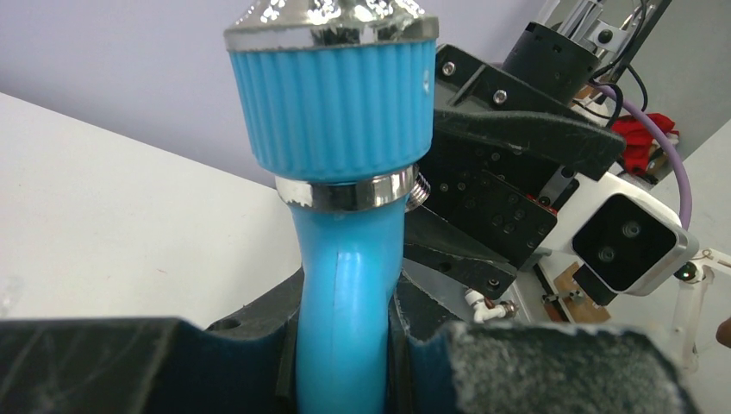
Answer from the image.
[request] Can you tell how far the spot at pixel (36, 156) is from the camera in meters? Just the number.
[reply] 0.613
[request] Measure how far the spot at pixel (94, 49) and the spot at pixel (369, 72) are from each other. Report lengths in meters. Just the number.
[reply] 0.856
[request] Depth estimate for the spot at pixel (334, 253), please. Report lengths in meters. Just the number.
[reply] 0.080
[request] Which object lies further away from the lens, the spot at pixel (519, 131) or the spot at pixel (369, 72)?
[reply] spot at pixel (519, 131)
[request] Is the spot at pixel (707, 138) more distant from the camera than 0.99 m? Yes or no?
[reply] yes
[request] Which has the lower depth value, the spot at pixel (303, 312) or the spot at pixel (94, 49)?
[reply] spot at pixel (303, 312)
